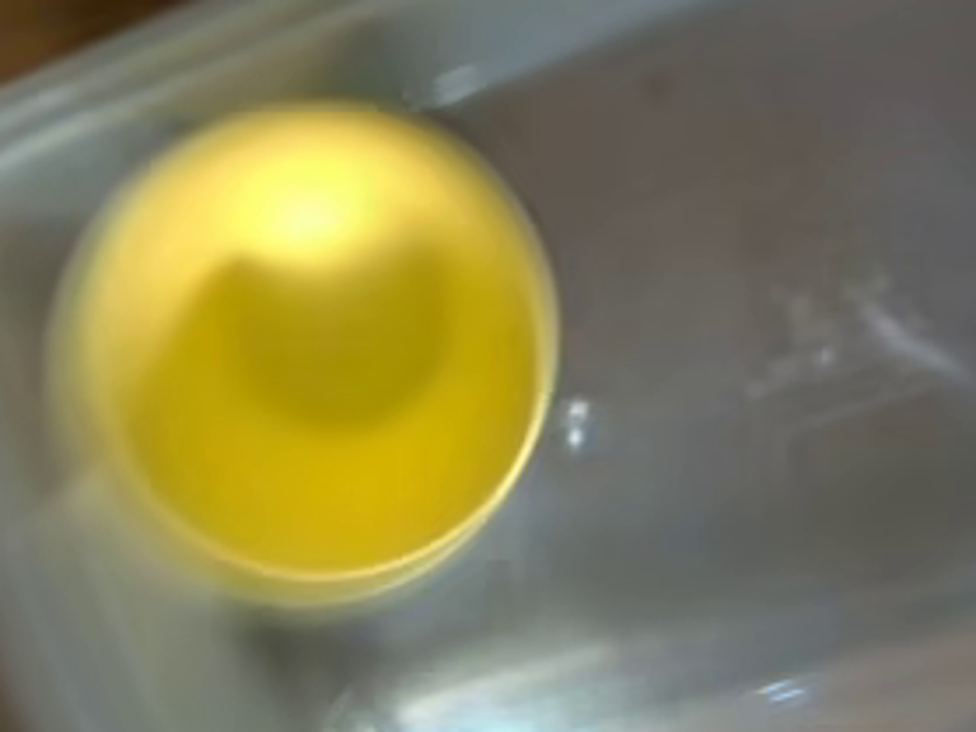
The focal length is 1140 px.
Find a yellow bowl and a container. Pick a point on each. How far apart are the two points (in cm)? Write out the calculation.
Yellow bowl: at (330, 471), depth ≈ 18.2 cm
Container: at (970, 586), depth ≈ 27.4 cm
Difference across the image ≈ 15.2 cm
Depth difference = 27.4 − 18.2 = 9.2 cm
Straight-line distance = √(difference across the image² + depth difference²) = √(15.2² + 9.2²) = 17.8 cm
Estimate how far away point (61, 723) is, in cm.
28.6
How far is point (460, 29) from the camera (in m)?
0.243
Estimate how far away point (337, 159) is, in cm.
17.1
